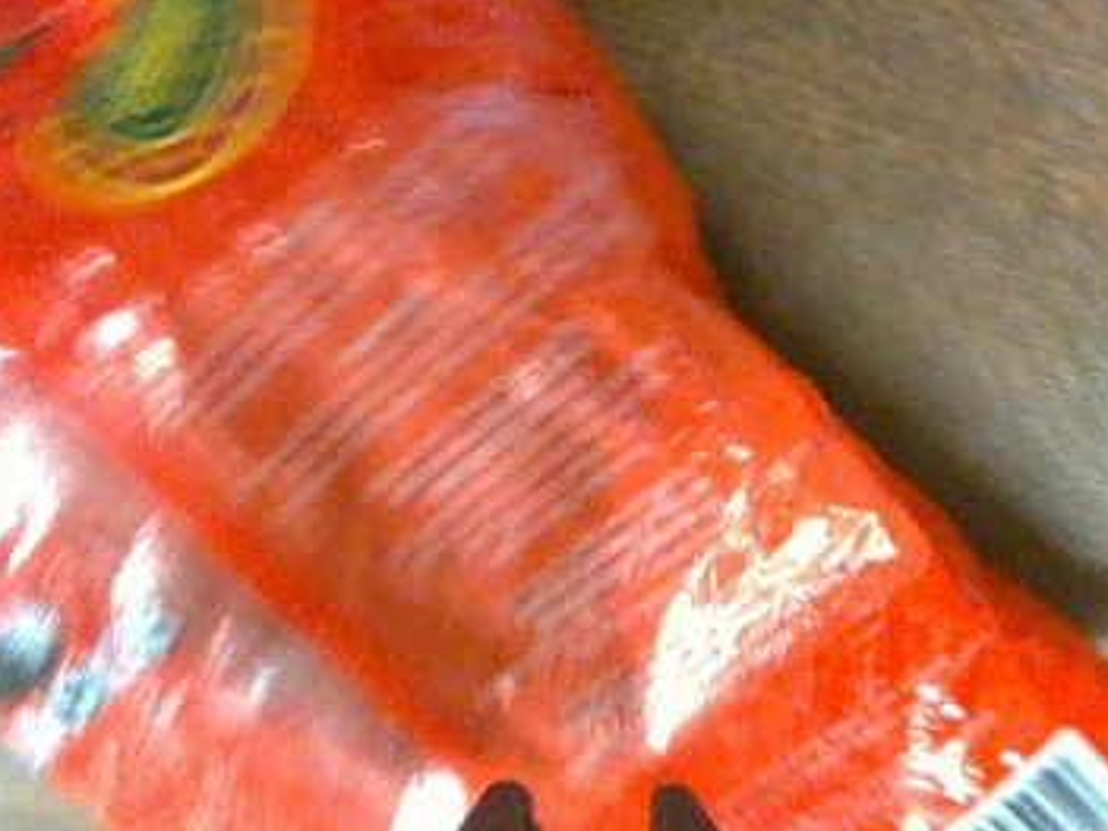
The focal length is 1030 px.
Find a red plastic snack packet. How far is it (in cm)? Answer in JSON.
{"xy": [222, 206], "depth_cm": 9.9}
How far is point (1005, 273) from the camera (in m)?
0.11
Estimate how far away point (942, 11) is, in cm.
10.8
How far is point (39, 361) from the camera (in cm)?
10.1
